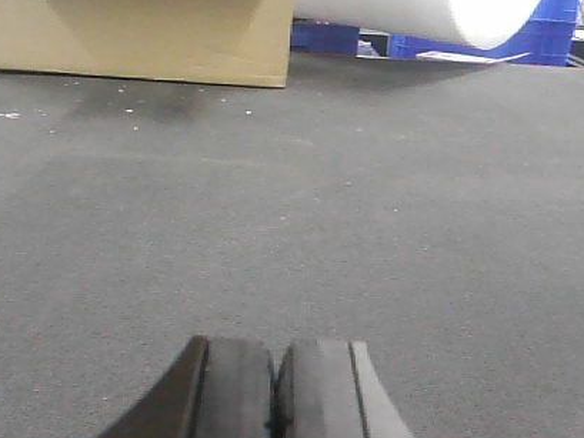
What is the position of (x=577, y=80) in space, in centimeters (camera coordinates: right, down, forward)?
(46.8, -22.7, 119.4)

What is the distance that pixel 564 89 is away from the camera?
112.1 centimetres

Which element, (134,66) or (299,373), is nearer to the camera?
(299,373)

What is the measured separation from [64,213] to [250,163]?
0.205 m

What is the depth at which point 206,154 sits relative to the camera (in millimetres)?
693

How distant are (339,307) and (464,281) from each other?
0.098 meters

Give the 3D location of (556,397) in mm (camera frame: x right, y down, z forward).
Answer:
(131, 89, 356)

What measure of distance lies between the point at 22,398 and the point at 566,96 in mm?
960

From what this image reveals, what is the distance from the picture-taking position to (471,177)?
68.6 centimetres

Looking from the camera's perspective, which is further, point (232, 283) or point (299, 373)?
point (232, 283)

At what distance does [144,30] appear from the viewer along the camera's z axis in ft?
3.125

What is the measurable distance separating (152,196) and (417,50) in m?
1.114

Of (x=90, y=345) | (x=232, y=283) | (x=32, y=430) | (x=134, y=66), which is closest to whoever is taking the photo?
(x=32, y=430)

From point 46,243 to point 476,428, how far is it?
303mm

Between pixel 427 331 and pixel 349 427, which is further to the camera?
pixel 427 331

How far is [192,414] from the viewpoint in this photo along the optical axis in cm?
8.9

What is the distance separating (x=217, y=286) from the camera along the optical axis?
1.429ft

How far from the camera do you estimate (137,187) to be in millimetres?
590

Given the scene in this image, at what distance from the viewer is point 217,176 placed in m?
0.633

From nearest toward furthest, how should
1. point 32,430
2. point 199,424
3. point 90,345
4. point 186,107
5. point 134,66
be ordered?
point 199,424
point 32,430
point 90,345
point 186,107
point 134,66

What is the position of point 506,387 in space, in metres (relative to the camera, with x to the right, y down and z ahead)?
(0.108, 0.085, 0.361)

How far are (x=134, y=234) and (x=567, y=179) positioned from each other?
1.427 ft

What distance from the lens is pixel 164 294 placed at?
0.420m
